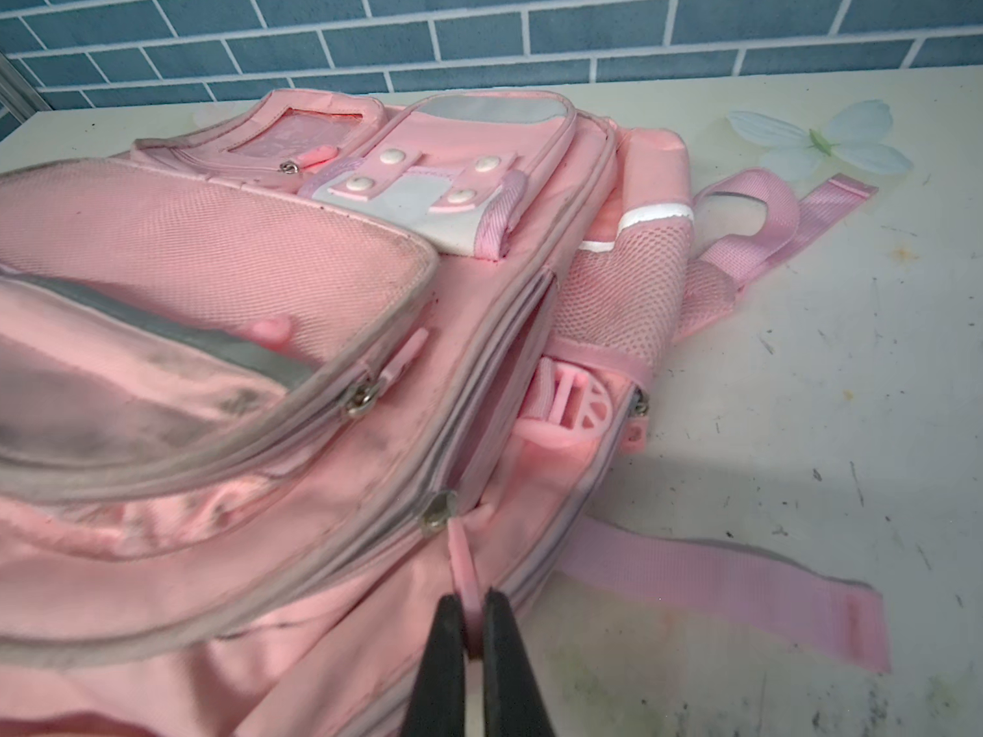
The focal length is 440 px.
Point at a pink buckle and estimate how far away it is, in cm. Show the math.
Location: (577, 421)
Opposite edges: (548, 447), (593, 376)
Size in pixels = √((593 - 548)² + (447 - 376)²) = 84 px
True size ≈ 3.1 cm
Distance from the camera = focal length × true size / size in pixels = 440 × 3.1 / 84 = 16.2 cm
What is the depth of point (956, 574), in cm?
17.3
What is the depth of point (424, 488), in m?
0.122
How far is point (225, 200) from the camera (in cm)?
20.0
